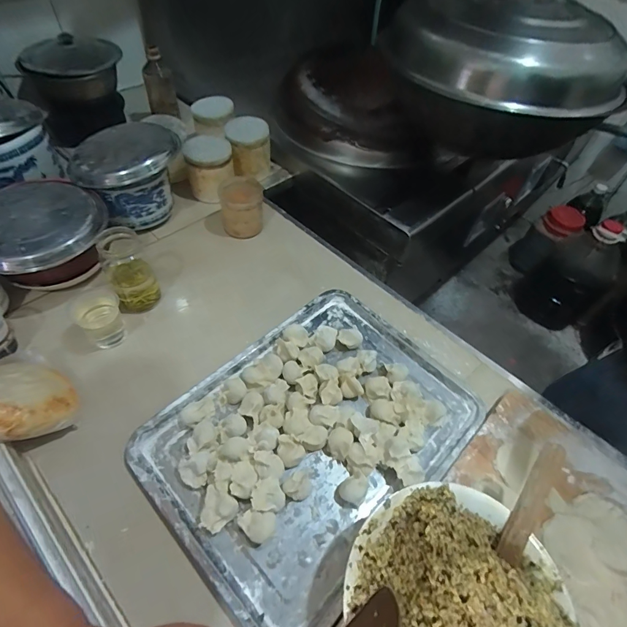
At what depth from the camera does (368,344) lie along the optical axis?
0.657m

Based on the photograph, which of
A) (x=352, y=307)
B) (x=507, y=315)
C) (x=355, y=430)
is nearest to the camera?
(x=355, y=430)

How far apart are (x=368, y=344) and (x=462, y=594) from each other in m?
0.395

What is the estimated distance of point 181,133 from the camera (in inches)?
33.38

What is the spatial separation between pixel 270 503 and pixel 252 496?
0.023m

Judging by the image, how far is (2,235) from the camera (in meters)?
0.555

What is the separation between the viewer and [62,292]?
2.164ft

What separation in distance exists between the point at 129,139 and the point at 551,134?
821 millimetres

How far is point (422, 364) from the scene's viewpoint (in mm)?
637

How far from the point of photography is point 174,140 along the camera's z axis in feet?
2.358

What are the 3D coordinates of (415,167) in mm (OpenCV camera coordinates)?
(267, -382, 1010)

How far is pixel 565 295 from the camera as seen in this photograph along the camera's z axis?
1.571 meters

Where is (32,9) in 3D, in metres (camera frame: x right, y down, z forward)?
(-0.534, -0.576, 0.740)

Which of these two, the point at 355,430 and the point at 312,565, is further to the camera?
the point at 355,430

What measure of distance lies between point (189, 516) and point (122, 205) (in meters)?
0.534

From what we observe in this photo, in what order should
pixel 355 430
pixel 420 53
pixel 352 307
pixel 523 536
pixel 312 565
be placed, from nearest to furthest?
pixel 523 536
pixel 312 565
pixel 355 430
pixel 352 307
pixel 420 53

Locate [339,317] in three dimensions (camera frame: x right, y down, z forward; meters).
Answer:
(0.046, 0.008, 0.685)

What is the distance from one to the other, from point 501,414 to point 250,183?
605 mm

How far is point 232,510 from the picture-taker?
0.461 metres

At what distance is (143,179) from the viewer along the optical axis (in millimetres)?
669

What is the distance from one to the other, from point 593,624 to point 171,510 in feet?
1.630

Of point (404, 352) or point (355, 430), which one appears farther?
point (404, 352)

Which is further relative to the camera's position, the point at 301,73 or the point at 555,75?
the point at 301,73
